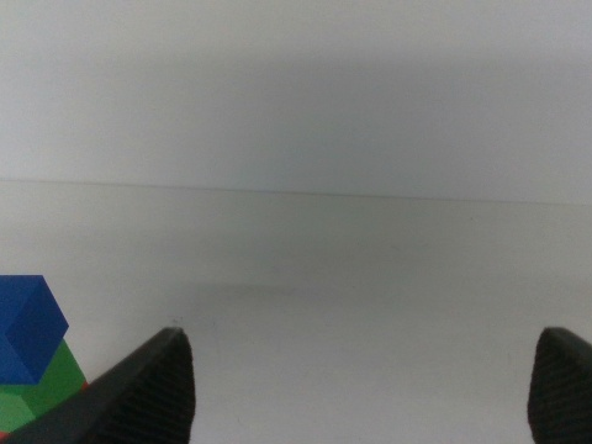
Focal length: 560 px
side offset from the fingertips to the green cube at (8, 406) ... left: 22.4 centimetres
side offset from the fingertips to the matte blue cube at (3, 324) ... left: 20.5 centimetres
the matte blue cube at (3, 324) ahead of fingertips along the gripper's axis ... 19.3 centimetres
vertical error from the tool axis to the green cube at (8, 406), wrist view ... down: 17.3 centimetres
